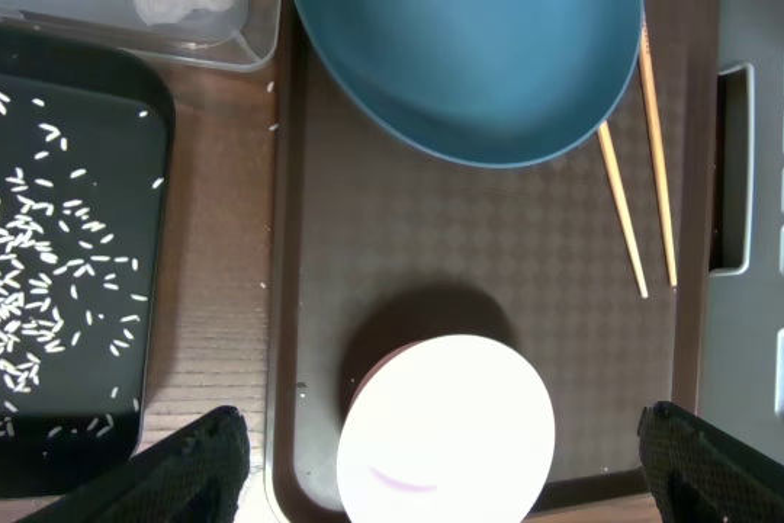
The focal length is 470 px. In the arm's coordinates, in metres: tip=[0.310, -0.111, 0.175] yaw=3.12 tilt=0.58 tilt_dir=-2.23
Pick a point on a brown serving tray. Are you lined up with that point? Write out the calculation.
Brown serving tray: pixel (431, 247)
Going straight down, the gripper lands at: (320, 320)
Offset right in the image ≈ 0.064 m
Offset up in the image ≈ 0.042 m
Image right, in the arm's axes = (cos(yaw), sin(yaw)) = (cos(3.12), sin(3.12)) = (-1.000, 0.022)
Image up, in the arm's axes = (-sin(yaw), cos(yaw)) = (-0.022, -1.000)
Move = offset right · image right + offset up · image up = 0.064 · (-1.000, 0.022) + 0.042 · (-0.022, -1.000) = (-0.065, -0.041) m
New position = tip + move = (0.310, -0.111) + (-0.065, -0.041) = (0.245, -0.152) m
Distance to move = √((-0.065)² + (-0.041)²) = 0.077 m
Lined up (within 0.02 m)? 0.077 ≥ 0.02, so no
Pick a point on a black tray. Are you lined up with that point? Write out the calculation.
Black tray: pixel (96, 87)
Going straight down, the gripper lands at: (320, 320)
Offset right in the image ≈ -0.107 m
Offset up in the image ≈ 0.115 m
Image right, in the arm's axes = (cos(yaw), sin(yaw)) = (cos(3.12), sin(3.12)) = (-1.000, 0.022)
Image up, in the arm's axes = (-sin(yaw), cos(yaw)) = (-0.022, -1.000)
Move = offset right · image right + offset up · image up = -0.107 · (-1.000, 0.022) + 0.115 · (-0.022, -1.000) = (0.104, -0.117) m
New position = tip + move = (0.310, -0.111) + (0.104, -0.117) = (0.414, -0.228) m
Distance to move = √(0.104² + (-0.117)²) = 0.157 m
Lined up (within 0.02 m)? 0.157 ≥ 0.02, so no
